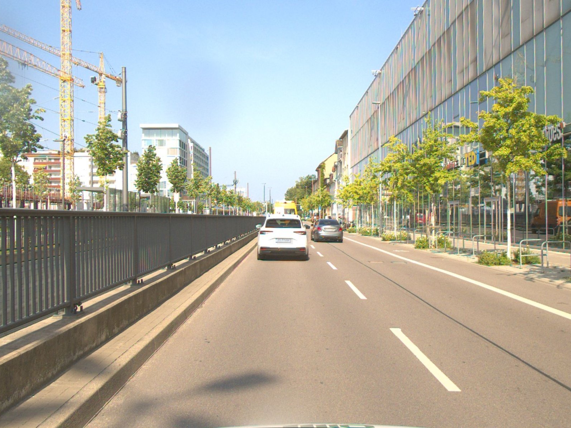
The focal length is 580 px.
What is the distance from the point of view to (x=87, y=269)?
6.16m

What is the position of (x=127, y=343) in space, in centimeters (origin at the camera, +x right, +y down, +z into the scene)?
(-168, 131, 617)

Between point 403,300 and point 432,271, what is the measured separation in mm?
6235

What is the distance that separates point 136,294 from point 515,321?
18.5ft

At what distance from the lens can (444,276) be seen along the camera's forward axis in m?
15.5

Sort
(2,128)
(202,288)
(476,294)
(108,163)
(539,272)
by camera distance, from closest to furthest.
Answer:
(202,288), (476,294), (539,272), (2,128), (108,163)

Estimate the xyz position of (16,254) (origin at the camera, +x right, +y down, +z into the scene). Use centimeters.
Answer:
(-211, 30, 457)

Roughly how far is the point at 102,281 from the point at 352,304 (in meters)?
4.96

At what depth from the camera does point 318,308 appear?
32.2 ft

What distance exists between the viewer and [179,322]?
7919 mm

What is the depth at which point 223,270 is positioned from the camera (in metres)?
14.8

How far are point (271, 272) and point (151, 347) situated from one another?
9.71m

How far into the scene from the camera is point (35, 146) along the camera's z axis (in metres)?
20.2

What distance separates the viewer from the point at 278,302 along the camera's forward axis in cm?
1046

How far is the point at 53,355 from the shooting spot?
15.6 ft

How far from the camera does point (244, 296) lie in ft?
36.5

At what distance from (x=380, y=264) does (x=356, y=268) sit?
1.91m

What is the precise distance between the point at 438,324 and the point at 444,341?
1139 millimetres

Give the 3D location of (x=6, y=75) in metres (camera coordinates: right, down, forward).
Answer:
(-9.24, -4.38, 19.25)

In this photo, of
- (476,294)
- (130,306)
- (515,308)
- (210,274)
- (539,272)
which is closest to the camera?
(130,306)

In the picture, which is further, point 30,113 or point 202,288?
point 30,113

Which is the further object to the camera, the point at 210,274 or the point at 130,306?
the point at 210,274

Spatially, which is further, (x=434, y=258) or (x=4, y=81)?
(x=434, y=258)
